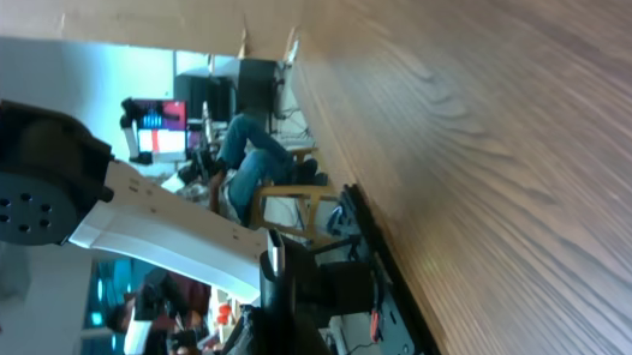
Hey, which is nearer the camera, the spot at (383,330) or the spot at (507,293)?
the spot at (507,293)
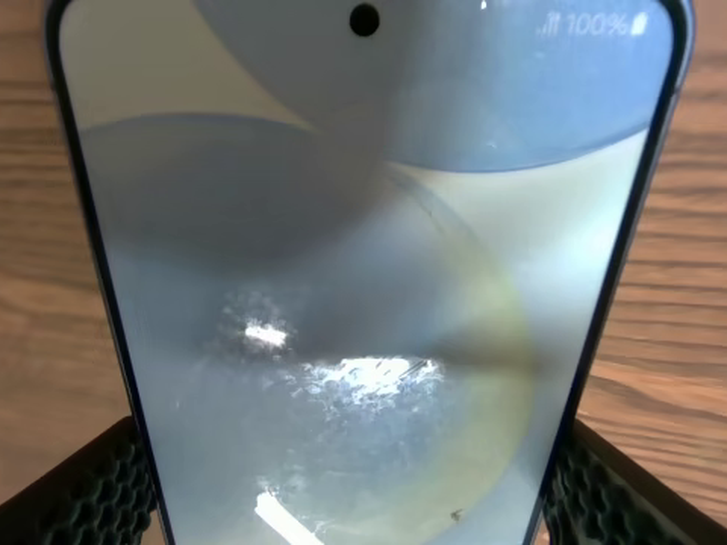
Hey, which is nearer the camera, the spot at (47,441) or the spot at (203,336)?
the spot at (203,336)
